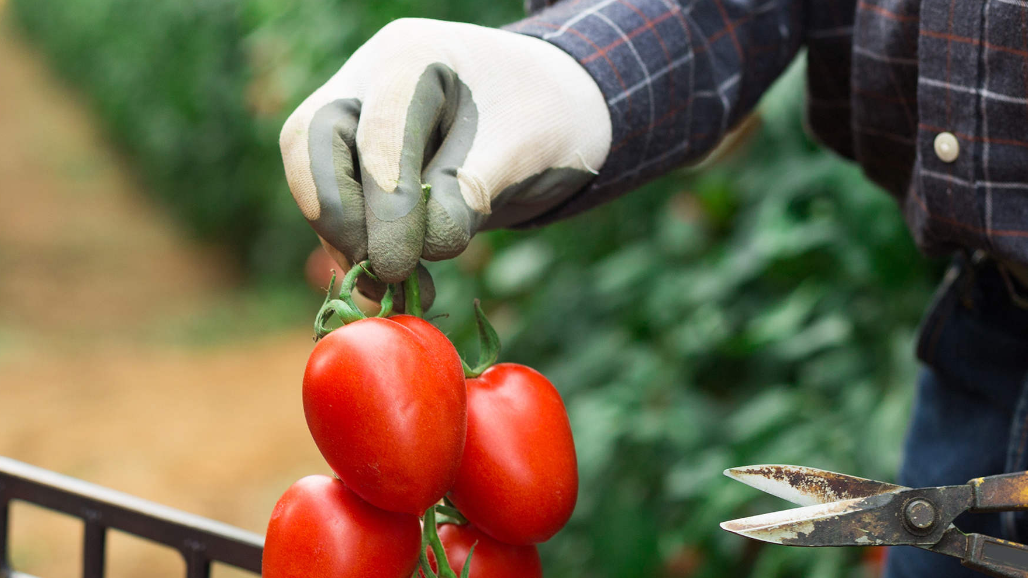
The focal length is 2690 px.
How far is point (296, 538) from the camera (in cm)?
101.0
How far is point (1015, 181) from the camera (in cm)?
110.4
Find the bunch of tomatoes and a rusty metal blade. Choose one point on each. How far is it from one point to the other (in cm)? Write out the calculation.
Bunch of tomatoes: pixel (424, 536), depth ≈ 103.2 cm
Rusty metal blade: pixel (807, 484), depth ≈ 102.2 cm
Gap across the image ≈ 14.7 cm
Depth gap = 103.2 − 102.2 = 1.0 cm
Total distance = √(gap across the image² + depth gap²) = √(14.7² + 1.0²) = 14.7 cm
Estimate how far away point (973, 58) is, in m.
1.098
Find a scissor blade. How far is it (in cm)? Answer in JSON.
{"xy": [830, 525], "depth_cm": 100.8}
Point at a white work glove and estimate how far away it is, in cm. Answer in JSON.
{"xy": [442, 141], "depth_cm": 108.9}
